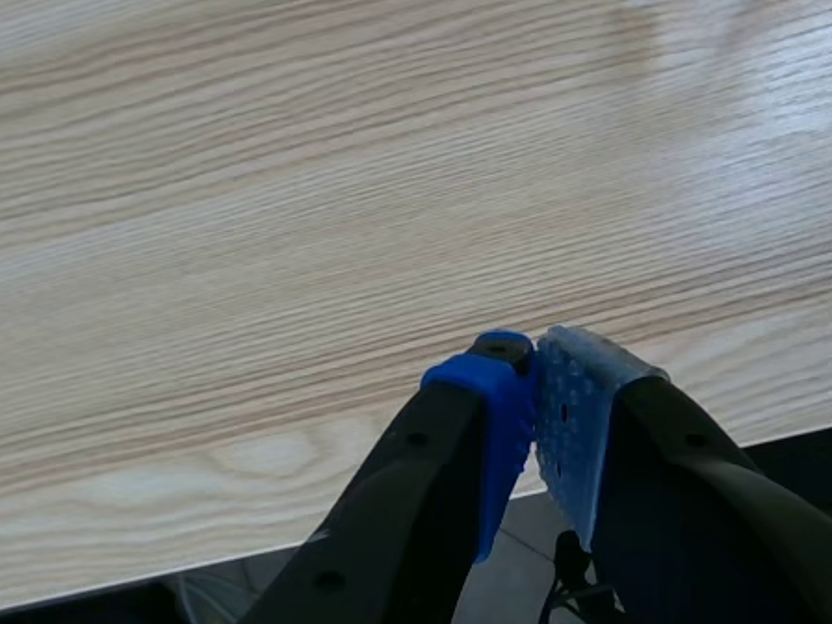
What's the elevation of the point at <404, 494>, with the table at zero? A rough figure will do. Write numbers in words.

Fourteen centimetres.

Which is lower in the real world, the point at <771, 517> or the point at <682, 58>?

The point at <682, 58>.

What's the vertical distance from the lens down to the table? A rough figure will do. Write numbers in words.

Twenty-two centimetres.

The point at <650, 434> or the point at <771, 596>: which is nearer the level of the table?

The point at <650, 434>.

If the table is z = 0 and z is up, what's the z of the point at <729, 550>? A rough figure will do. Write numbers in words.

Thirteen centimetres.

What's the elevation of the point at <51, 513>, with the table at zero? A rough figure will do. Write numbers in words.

Zero centimetres.

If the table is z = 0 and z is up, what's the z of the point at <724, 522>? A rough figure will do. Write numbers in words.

Thirteen centimetres.

